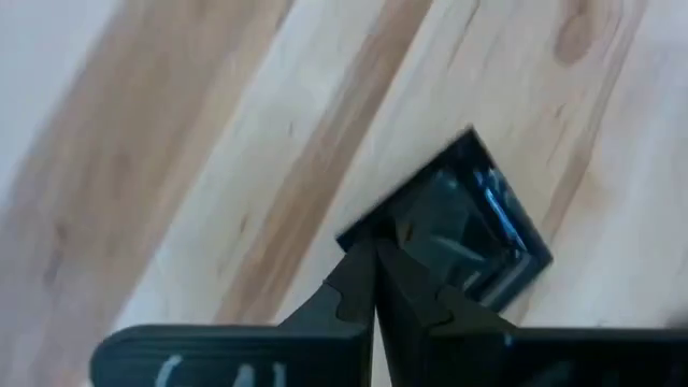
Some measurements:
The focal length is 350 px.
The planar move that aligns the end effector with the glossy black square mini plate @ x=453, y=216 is 27 millimetres right and 8 millimetres up.
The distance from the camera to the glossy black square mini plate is 120 millimetres.
